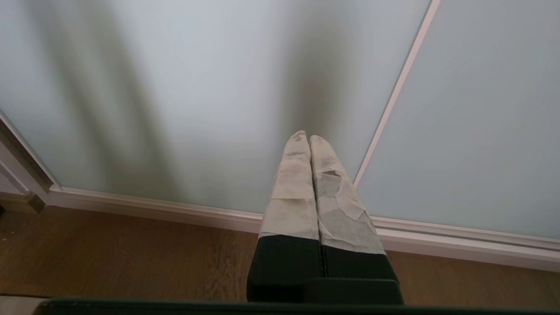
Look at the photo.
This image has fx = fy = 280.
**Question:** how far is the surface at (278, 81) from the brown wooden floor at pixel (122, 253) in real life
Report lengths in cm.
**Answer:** roughly 61.5 centimeters

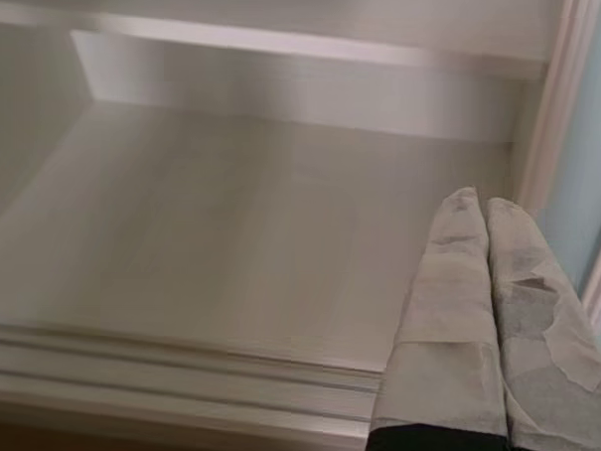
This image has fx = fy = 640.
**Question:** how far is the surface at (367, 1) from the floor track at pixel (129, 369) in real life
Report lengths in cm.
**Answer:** roughly 51.8 centimeters

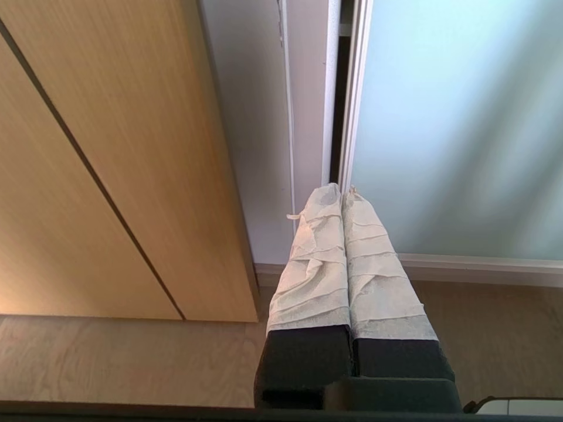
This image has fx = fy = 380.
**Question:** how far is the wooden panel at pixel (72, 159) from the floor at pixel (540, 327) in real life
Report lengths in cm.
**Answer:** roughly 86.2 centimeters

